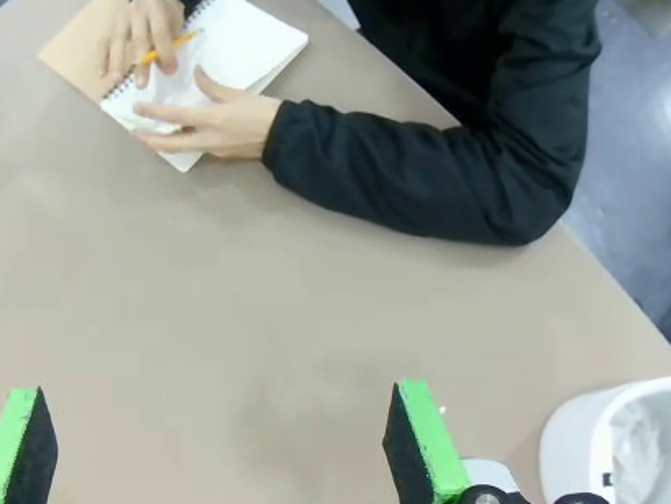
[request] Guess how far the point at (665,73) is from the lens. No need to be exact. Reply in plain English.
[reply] 65 in from the camera.
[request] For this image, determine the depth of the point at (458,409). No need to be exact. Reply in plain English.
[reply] The camera is 21 in from the point at (458,409).
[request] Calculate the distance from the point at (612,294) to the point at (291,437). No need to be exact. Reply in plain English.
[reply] 14 in or so.
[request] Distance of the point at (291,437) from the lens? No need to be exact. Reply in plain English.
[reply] 21 in.
